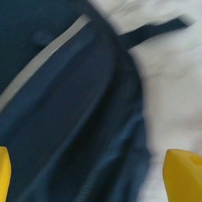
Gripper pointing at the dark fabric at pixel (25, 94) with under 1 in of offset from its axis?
No.
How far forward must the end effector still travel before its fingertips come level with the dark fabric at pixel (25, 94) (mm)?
86
